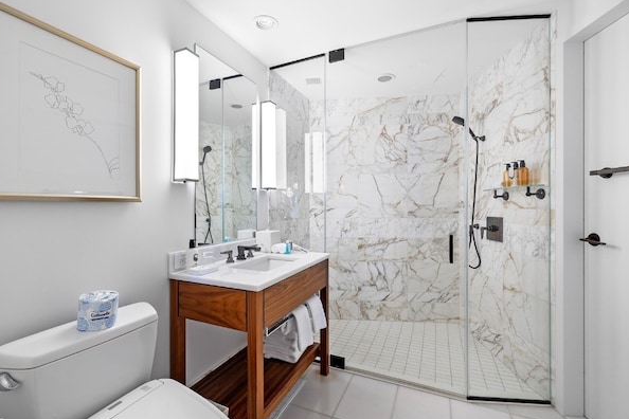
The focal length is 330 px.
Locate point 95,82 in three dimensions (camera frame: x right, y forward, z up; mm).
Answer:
(-911, 1366, 531)

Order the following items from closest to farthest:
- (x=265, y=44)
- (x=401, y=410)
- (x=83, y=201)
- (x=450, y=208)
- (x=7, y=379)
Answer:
1. (x=7, y=379)
2. (x=83, y=201)
3. (x=401, y=410)
4. (x=265, y=44)
5. (x=450, y=208)

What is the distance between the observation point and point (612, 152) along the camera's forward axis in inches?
65.7

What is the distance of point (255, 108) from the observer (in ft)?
7.96

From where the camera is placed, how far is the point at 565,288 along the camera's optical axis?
6.03 feet

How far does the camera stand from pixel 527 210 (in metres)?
2.14

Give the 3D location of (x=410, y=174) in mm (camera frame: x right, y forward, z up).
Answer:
(871, 3062, 322)

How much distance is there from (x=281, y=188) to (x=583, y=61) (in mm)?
1989

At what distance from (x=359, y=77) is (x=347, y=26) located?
0.69 meters

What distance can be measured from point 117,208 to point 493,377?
2.42 meters

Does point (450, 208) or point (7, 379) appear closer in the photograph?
point (7, 379)

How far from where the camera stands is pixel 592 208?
1.78 metres

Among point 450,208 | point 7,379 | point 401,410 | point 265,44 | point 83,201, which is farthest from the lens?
point 450,208

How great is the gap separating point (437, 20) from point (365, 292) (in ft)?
7.40

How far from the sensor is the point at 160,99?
1681mm

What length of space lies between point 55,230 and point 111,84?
2.17 ft

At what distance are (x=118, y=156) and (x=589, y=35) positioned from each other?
2.40m

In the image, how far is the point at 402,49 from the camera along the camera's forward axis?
7.78 ft

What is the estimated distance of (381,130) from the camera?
10.3 feet

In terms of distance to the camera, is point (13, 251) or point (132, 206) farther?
point (132, 206)

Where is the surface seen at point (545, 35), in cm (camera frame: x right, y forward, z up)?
(134, 199, 101)

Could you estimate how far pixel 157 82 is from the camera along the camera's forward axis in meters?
1.66

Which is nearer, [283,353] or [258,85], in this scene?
[283,353]
